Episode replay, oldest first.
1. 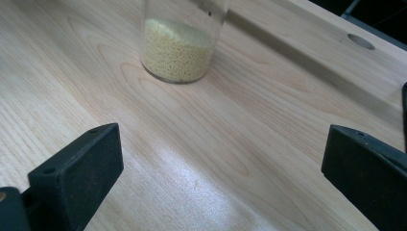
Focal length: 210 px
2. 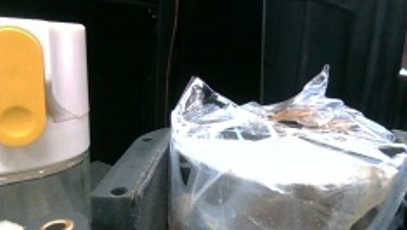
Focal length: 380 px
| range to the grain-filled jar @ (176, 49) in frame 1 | 142 mm |
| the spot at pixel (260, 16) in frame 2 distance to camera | 1277 mm |
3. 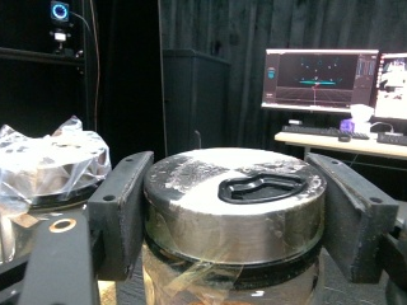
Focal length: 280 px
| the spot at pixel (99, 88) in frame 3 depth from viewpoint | 1450 mm |
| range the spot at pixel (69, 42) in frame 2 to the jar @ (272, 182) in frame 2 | 104 mm |
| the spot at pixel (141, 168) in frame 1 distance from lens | 114 mm |
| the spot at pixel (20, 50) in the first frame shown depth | 146 mm |
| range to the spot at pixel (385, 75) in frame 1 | 285 mm |
